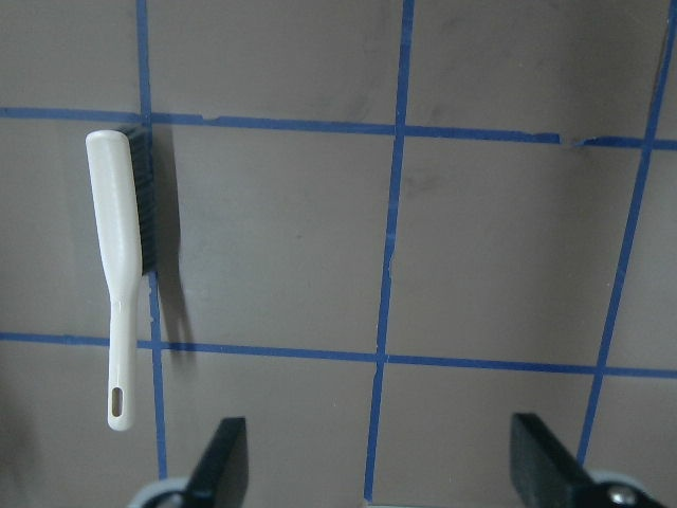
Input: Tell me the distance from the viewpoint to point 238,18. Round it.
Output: 0.44 metres.
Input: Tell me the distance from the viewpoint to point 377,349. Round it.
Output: 0.53 metres.
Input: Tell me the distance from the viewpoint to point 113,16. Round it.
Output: 0.45 metres.
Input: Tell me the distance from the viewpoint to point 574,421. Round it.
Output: 0.54 metres.
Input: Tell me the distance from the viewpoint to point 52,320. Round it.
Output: 0.53 metres.
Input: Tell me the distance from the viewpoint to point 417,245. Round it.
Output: 0.50 metres.
